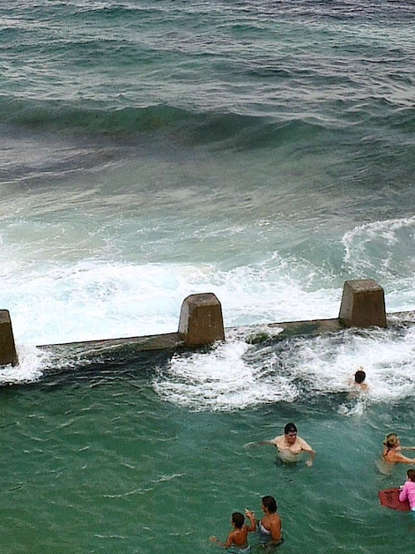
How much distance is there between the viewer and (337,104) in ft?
120

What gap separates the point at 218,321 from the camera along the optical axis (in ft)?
57.8

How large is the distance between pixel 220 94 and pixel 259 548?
27182 millimetres

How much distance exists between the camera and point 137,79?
131ft

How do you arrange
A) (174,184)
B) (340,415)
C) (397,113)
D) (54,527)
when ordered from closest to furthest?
(54,527), (340,415), (174,184), (397,113)

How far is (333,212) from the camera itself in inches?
1050

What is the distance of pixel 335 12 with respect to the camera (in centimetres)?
5115

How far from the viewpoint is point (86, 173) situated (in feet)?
97.9

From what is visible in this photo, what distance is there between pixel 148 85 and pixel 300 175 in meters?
11.5

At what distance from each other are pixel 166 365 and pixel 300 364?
2409 millimetres

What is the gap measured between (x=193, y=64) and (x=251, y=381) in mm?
27781

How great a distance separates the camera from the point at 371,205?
89.8 ft

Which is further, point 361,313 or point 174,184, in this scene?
point 174,184

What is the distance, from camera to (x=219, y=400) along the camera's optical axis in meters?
16.2

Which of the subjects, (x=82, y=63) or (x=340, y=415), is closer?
(x=340, y=415)

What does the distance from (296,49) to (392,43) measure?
4.65 meters

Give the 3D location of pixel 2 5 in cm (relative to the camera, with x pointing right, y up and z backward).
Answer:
(-1152, 1521, -5352)

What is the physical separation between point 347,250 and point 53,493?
11.8m

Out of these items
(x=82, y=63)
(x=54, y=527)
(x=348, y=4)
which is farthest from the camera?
(x=348, y=4)

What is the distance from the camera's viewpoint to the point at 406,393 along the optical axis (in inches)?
648

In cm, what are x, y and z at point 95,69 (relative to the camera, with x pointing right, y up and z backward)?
(-490, 909, -4176)

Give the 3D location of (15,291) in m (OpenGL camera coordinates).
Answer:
(-4.20, -0.31, -21.00)

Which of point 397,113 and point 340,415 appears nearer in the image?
point 340,415
